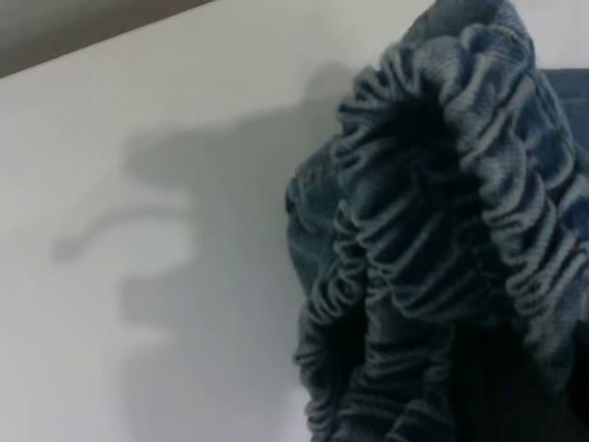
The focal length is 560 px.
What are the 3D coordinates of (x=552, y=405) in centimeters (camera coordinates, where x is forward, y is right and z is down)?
(9.0, 4.0, 2.8)

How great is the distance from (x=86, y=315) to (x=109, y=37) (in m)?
0.144

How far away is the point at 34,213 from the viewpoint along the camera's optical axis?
0.278m

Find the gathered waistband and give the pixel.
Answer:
(433,212)

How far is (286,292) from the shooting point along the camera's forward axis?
291 mm

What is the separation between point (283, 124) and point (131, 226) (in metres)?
0.095

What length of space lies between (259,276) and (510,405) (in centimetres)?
20.7

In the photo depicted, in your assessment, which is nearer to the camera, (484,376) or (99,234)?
(484,376)

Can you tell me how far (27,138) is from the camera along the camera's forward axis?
28.3cm

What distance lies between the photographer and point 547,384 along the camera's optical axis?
99 mm

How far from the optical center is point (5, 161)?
0.913 feet

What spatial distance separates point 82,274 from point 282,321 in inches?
3.96

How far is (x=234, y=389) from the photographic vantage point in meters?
0.281

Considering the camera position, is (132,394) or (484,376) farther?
(132,394)

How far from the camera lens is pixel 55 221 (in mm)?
278

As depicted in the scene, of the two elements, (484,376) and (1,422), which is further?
(1,422)

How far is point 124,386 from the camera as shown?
27.3 cm

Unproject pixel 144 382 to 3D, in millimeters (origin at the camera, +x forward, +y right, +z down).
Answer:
(275, -75, 75)
